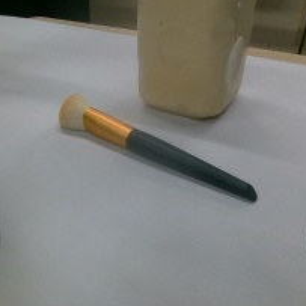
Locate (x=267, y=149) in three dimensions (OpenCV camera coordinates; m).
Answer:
(0.087, -0.002, 0.258)

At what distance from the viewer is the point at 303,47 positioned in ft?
4.689

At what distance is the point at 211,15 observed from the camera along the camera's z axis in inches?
9.38

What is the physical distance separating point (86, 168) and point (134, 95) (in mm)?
124

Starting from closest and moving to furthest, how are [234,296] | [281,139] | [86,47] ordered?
[234,296]
[281,139]
[86,47]

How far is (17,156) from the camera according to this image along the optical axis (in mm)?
247

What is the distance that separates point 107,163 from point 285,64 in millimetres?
279

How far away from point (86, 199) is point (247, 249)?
0.330 ft

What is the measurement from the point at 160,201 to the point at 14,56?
1.102 ft

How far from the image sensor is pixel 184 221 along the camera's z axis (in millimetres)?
196

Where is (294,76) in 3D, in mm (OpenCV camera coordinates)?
(154, -84, 376)

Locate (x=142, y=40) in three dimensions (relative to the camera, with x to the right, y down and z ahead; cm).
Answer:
(-0.9, -9.3, 27.3)

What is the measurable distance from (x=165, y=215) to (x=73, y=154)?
9.3 centimetres

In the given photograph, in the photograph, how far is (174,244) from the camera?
0.181 meters

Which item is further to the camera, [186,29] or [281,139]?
[281,139]

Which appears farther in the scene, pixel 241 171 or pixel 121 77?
pixel 121 77

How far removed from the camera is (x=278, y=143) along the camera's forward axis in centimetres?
26.4

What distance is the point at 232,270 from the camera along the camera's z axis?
0.553 ft

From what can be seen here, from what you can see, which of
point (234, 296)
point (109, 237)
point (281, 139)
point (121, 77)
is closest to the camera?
point (234, 296)

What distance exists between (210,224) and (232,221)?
14mm

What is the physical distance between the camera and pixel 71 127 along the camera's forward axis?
0.274 m

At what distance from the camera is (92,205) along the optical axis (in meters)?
0.205

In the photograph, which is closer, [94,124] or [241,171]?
[241,171]
